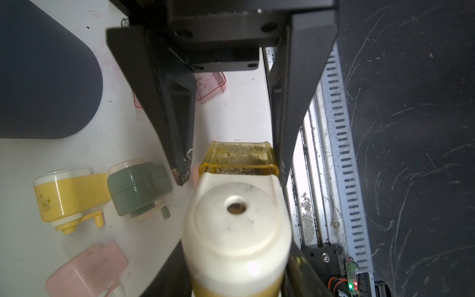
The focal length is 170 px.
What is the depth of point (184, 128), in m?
0.11
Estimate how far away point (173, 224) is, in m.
0.30
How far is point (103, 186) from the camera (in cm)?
29.4
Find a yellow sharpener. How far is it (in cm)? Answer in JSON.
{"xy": [70, 191], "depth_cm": 23.9}
